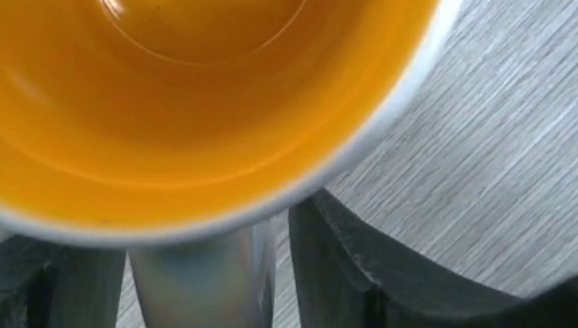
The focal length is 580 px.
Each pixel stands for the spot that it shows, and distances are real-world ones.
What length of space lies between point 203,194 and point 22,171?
2.7 cm

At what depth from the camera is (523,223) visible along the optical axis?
0.214 meters

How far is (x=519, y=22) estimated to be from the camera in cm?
19.3

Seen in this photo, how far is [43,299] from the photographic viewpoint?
76 millimetres

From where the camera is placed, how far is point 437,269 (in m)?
0.092

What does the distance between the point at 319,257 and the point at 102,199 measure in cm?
4.5

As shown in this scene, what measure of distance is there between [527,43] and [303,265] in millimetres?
116

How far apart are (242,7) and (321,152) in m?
0.113

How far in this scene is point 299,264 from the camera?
0.135m

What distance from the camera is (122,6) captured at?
0.546 feet

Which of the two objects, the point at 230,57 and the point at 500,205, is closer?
the point at 230,57

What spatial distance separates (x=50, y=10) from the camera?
0.130 metres

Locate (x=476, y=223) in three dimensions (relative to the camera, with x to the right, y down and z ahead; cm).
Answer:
(6.5, 2.0, 21.4)

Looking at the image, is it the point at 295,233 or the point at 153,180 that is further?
the point at 295,233

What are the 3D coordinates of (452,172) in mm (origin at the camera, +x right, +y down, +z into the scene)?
(55, 3, 208)

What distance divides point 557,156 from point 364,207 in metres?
0.066

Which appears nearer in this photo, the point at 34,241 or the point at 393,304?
the point at 393,304

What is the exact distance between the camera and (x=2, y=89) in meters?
0.096

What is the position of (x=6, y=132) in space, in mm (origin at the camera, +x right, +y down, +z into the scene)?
(-45, -5, 87)

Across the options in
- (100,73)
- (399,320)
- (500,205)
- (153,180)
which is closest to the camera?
(399,320)

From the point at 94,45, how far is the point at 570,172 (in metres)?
0.162

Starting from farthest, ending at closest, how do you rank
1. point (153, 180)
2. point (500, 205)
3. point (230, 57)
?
point (500, 205) → point (230, 57) → point (153, 180)

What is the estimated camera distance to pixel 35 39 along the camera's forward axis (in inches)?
4.61
